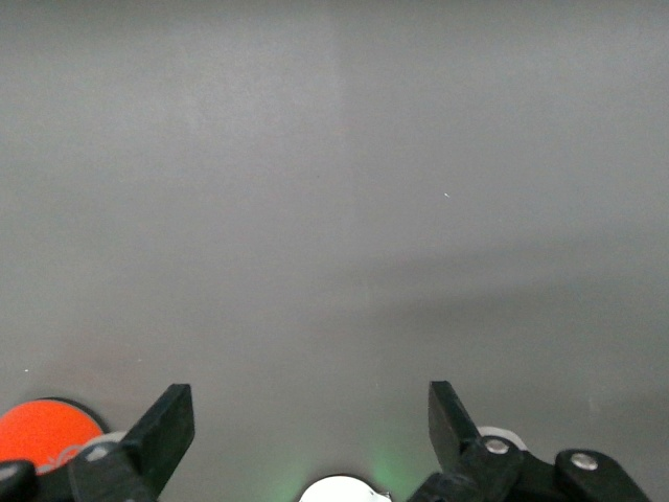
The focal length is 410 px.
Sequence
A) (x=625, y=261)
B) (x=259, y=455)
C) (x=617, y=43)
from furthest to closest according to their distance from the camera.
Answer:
(x=259, y=455) → (x=625, y=261) → (x=617, y=43)

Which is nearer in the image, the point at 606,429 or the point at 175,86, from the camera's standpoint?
the point at 175,86

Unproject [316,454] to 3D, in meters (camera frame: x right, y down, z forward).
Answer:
(-0.037, 0.343, 0.695)

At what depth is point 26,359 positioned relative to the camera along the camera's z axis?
645mm

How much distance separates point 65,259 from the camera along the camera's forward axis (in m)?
0.610

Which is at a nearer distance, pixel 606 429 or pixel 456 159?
pixel 456 159

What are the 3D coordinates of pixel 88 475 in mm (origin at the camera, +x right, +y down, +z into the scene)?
(-60, 53, 97)

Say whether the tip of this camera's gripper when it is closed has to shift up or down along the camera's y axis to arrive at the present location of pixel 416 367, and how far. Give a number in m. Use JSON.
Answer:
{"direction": "down", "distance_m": 0.121}

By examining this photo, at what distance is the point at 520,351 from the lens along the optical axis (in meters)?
0.658

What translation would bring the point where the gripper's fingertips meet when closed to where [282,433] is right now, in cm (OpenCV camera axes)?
(-8.3, 24.0, 52.0)

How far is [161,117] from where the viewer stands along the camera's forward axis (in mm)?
566

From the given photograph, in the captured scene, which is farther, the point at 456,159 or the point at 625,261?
the point at 625,261

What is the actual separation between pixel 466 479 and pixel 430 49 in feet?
1.904

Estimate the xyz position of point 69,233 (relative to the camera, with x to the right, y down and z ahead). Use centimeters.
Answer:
(-40.1, -3.3, 60.1)

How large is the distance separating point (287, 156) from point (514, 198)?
1.118 ft

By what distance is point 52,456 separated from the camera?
0.614 metres

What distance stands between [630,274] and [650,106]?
0.250 meters

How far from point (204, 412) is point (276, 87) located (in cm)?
52.6

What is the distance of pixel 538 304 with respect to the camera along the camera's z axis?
0.640m

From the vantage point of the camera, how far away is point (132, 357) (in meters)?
0.648

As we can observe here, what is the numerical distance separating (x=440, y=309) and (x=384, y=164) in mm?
241

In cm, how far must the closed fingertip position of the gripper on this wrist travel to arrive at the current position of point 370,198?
46.1

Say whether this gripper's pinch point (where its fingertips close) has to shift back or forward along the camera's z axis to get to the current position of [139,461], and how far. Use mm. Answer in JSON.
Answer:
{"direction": "back", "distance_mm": 51}

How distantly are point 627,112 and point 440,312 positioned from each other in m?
0.394

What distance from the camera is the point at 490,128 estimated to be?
22.77 inches

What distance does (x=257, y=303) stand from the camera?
0.631m

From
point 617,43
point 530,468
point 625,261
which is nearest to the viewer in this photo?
point 530,468
